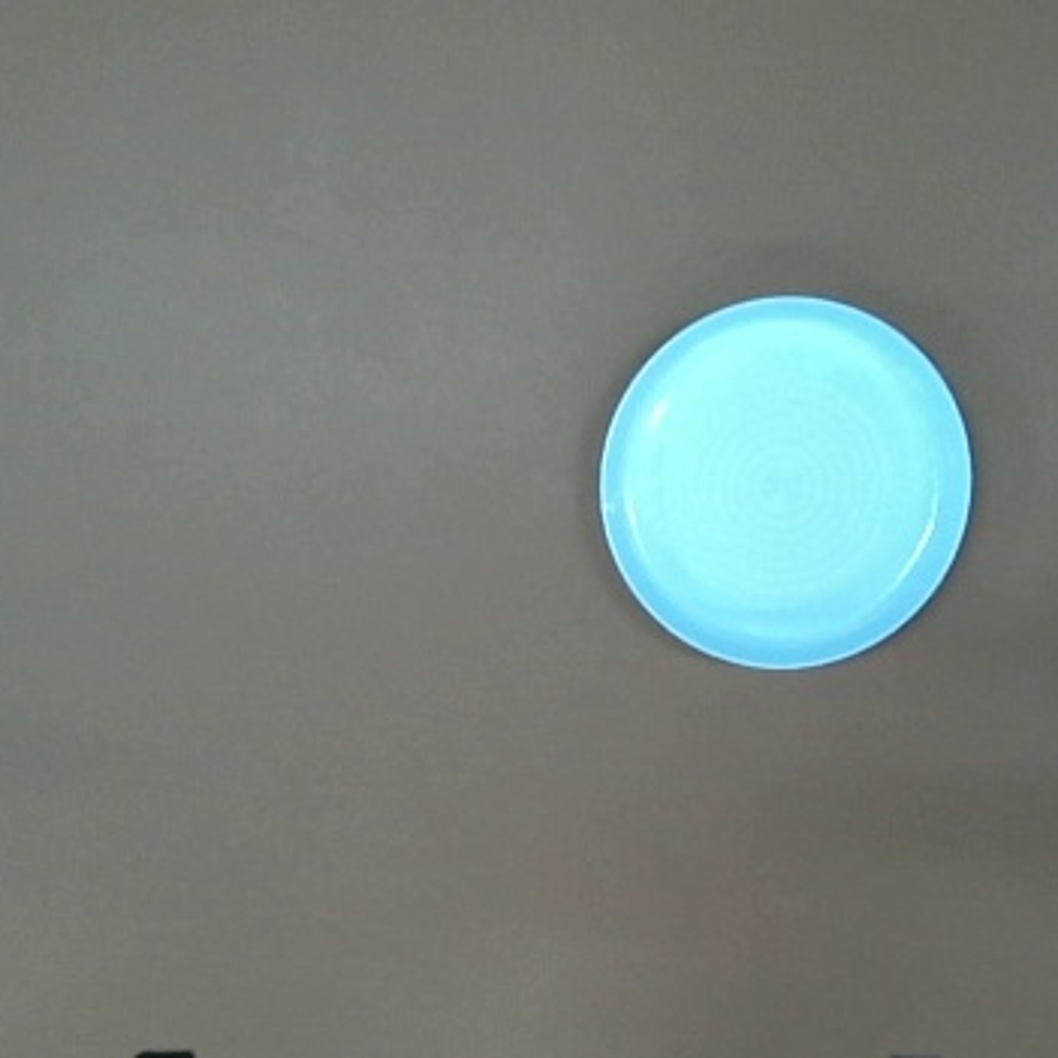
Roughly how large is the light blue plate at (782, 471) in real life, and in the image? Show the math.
True span ≈ 18.6 cm
Edge pixels: (786, 299), (786, 667)
Apparent span = 667 − 299 = 368 px
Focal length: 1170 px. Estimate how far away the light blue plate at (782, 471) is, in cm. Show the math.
Depth = focal length × true span / apparent span = 1170 × 18.6 / 368 = 59.1 cm
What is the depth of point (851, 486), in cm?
59.9
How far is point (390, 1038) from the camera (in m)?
0.687
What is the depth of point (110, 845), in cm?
67.9
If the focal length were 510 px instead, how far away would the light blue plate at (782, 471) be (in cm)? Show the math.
Depth = focal length × true span / apparent span = 510 × 18.6 / 368 = 25.8 cm
